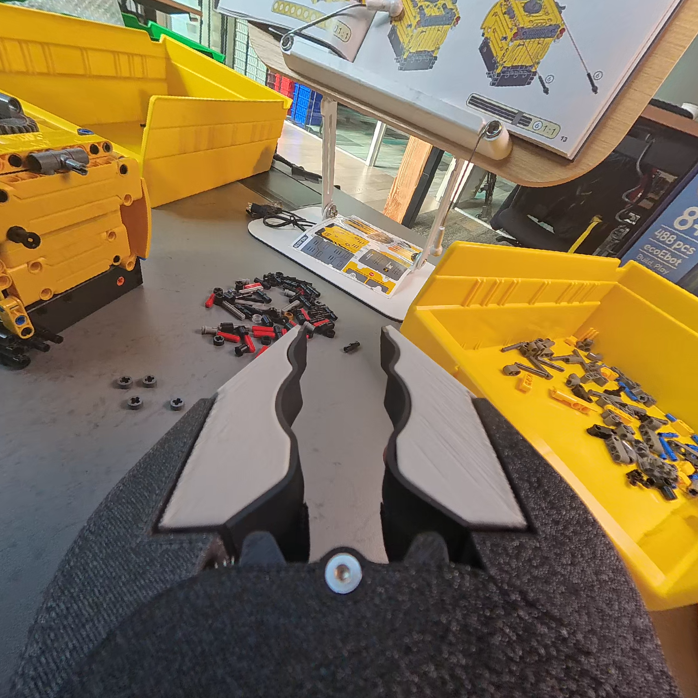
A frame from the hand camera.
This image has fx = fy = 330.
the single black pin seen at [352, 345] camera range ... 27 centimeters.
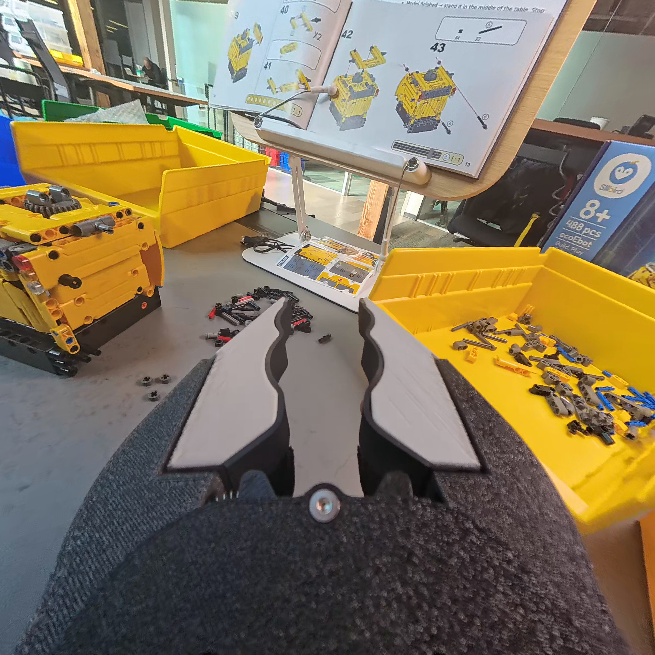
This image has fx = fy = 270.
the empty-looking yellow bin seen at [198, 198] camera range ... 39 centimeters.
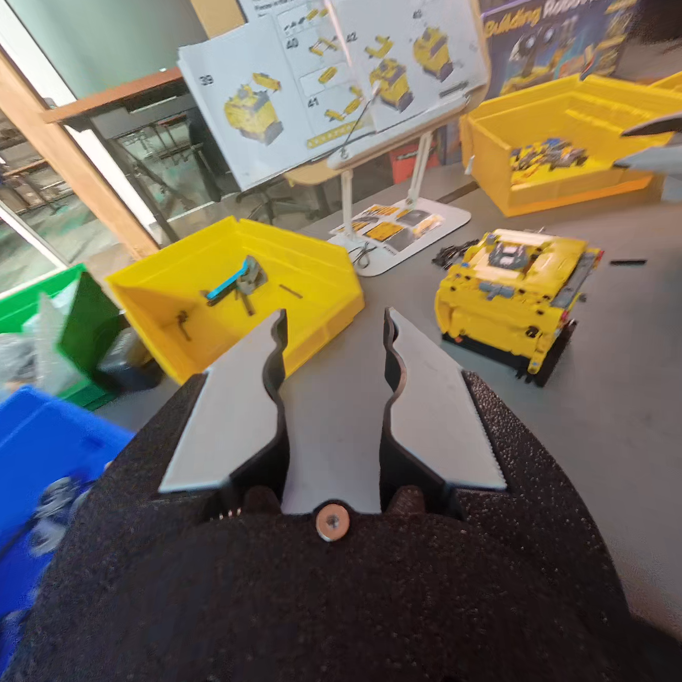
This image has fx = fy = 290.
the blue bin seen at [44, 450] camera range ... 30 centimeters.
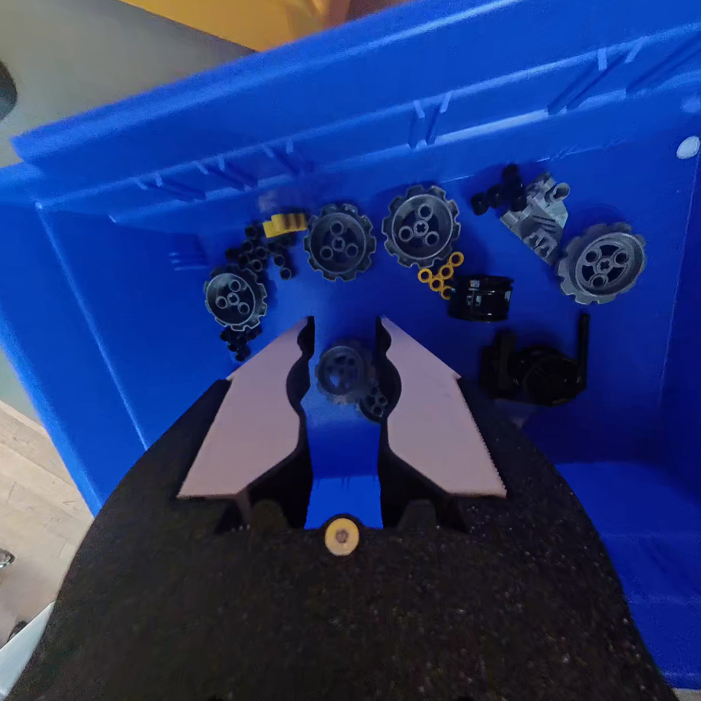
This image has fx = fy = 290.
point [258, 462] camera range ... 7 centimeters.
